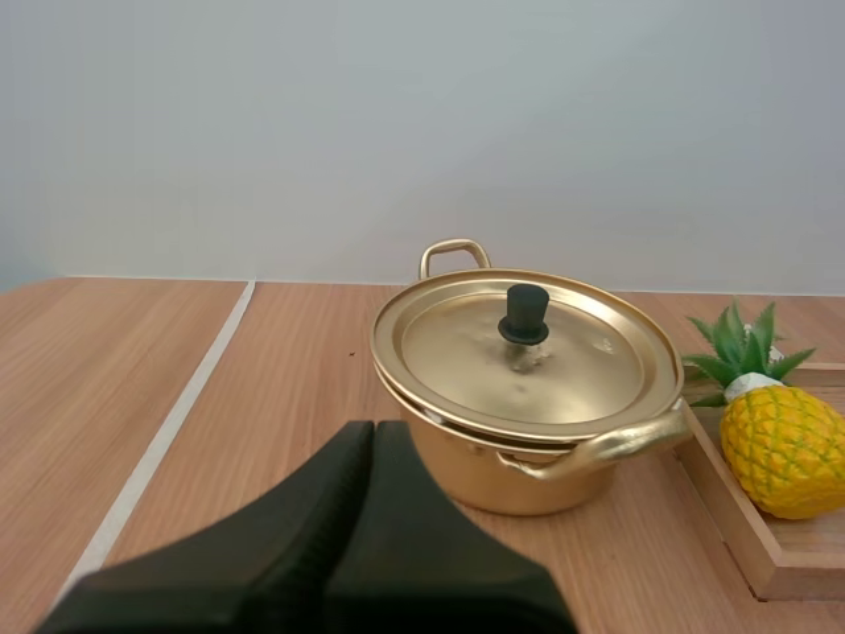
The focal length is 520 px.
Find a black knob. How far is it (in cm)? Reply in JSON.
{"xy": [520, 326], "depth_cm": 27.7}
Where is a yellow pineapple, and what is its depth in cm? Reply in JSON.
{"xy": [782, 432], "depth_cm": 24.7}
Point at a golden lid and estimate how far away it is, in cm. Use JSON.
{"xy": [602, 373], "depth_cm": 26.5}
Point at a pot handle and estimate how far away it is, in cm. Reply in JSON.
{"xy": [450, 245], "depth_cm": 36.0}
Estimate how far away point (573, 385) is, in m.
0.253
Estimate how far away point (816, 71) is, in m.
0.401
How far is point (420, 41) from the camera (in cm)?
38.5
